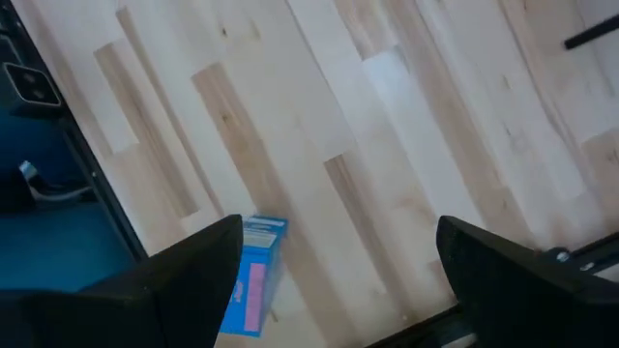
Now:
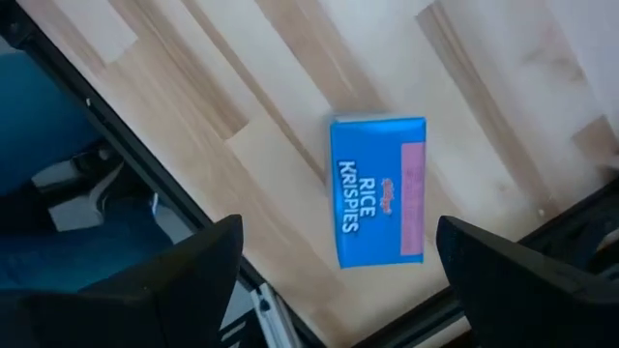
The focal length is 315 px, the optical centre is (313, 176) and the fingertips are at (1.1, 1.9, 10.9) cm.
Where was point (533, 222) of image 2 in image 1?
[398, 325]
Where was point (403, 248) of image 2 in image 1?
[246, 326]
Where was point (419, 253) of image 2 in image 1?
[257, 331]
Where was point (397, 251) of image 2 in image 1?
[242, 327]
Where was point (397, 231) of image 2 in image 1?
[243, 314]
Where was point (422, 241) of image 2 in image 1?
[258, 323]
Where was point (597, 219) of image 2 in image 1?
[440, 331]
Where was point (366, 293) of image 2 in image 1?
out of view
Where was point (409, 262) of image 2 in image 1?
[250, 335]
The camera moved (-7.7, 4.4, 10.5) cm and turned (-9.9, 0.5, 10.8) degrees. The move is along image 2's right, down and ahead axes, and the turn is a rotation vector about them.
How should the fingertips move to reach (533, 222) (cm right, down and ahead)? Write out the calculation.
Same point in image 1: (398, 325)
Lens distortion: small
With the camera's turn undone = (398, 325) rotated by (9.9, -0.5, -10.8) degrees = (410, 246)
Disparity in x = 410 - 533 = -123 px
Pixels from centre = 410 - 313 = 97 px
Depth = (focal length * move right - pixels from centre * move ahead) / disparity = (315 * (-7.7) - 97 * 10.5) / (-123) = (-2425.5 - 1018.5) / (-123) = -3444 / (-123) = 28.0 cm
Right of the camera ≈ 19.8 cm
Down from the camera ≈ 4.1 cm
From the fingertips = (right, down, depth) - fingertips = (19.8, 4.1, 28.0) - (1.1, 1.9, 10.9) = (18.7, 2.2, 17.1) cm
Between the fingers? no
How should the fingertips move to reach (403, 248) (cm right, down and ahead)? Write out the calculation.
Same point in image 1: (246, 326)
Lens distortion: small
With the camera's turn undone = (246, 326) rotated by (9.9, -0.5, -10.8) degrees = (270, 273)
Disparity in x = 270 - 403 = -133 px
Pixels from centre = 270 - 313 = -43 px
Depth = (focal length * move right - pixels from centre * move ahead) / disparity = (315 * (-7.7) - (-43) * 10.5) / (-133) = (-2425.5 - (-451.5)) / (-133) = -1974 / (-133) = 14.8 cm
Right of the camera = (x - centre x) * depth / focal length = (403 - 313) * 14.8 / 315 = 4.2 cm
Down from the camera = (y - centre y) * depth / focal length = (248 - 176) * 14.8 / 315 = 3.4 cm
From the fingertips = (right, down, depth) - fingertips = (4.2, 3.4, 14.8) - (1.1, 1.9, 10.9) = (3.1, 1.5, 3.9) cm
Between the fingers? no
